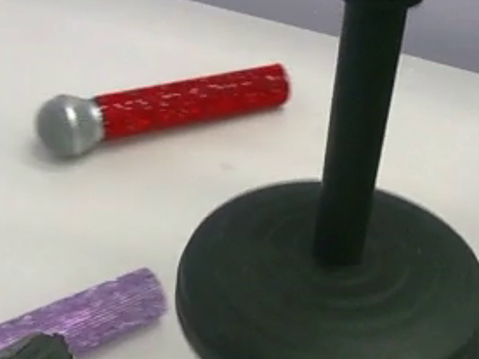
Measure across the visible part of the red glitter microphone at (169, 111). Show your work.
Real size ≈ 23.0 cm
Edges: (37, 130), (289, 94)
Size in pixels = √((289 − 37)² + (130 − 94)²) = 255 px
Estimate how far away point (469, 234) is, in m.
0.571
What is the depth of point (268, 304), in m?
0.218
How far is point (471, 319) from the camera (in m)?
0.223
